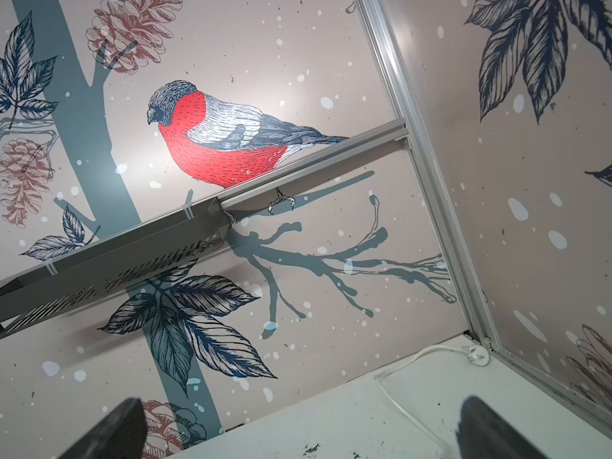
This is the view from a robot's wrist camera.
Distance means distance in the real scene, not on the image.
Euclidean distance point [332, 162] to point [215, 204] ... 24.0 cm
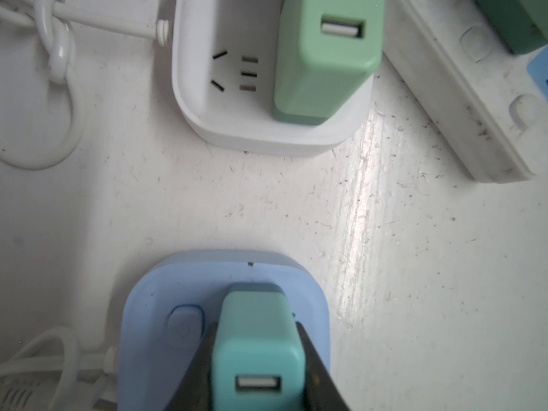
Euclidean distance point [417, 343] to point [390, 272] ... 4.5 cm
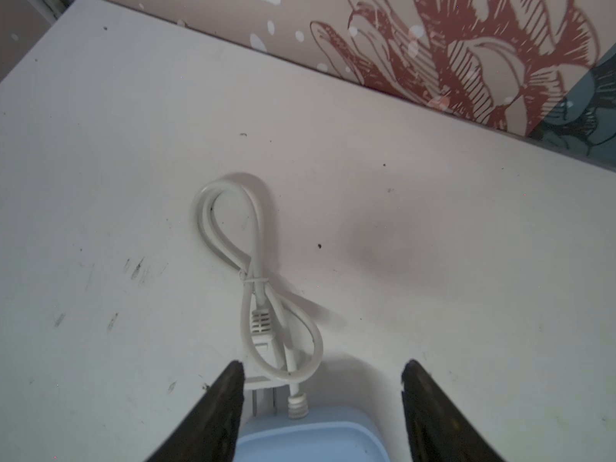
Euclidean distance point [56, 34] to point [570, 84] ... 48.7 cm
